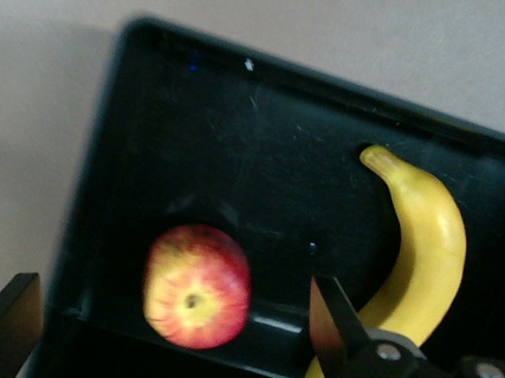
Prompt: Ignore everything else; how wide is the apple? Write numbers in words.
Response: Six centimetres

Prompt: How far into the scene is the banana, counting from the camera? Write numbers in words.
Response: Twenty-nine centimetres

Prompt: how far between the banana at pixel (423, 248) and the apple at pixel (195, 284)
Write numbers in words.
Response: Fifteen centimetres

